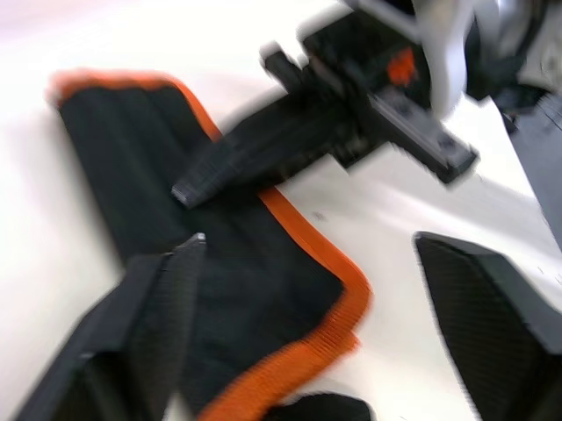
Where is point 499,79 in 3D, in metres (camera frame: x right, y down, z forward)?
(0.095, -0.057, 0.149)

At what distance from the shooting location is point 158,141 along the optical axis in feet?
0.572

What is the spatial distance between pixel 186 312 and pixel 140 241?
0.201 ft

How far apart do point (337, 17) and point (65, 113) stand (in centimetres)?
13.9

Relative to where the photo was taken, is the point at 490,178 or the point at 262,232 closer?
the point at 262,232

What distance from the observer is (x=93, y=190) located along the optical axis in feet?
0.486

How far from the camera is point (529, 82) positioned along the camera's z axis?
189 mm

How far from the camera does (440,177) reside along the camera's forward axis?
12.6 centimetres

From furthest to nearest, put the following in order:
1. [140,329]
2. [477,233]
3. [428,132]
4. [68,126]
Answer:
1. [477,233]
2. [68,126]
3. [428,132]
4. [140,329]

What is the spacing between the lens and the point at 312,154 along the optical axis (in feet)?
0.504

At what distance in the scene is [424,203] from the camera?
0.238m

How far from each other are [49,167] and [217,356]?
12.3cm

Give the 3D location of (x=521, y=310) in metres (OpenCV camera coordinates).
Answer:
(0.043, 0.018, 0.061)

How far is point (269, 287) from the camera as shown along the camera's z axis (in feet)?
0.463

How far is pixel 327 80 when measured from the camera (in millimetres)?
146

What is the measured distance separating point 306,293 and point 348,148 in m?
0.068

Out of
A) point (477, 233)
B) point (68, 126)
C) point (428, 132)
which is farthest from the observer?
point (477, 233)

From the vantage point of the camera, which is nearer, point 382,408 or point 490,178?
point 382,408

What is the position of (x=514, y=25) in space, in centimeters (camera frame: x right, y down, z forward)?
(10.2, -8.1, 15.0)

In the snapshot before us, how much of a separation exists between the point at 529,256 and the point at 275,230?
0.190 metres

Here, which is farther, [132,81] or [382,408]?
[132,81]

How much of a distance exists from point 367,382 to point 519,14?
0.169 m

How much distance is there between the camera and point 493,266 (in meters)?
0.071
